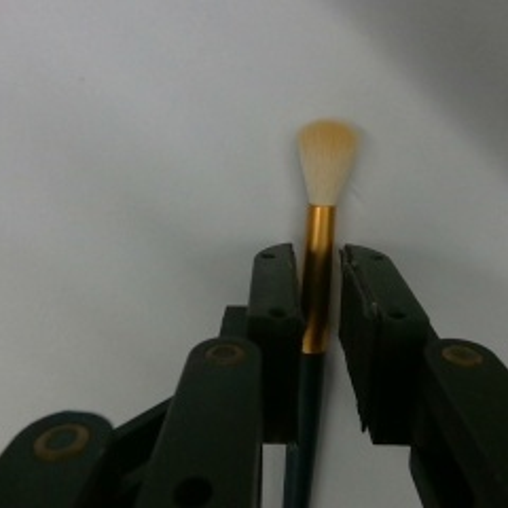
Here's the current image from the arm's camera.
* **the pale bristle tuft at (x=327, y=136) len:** 1.8 centimetres
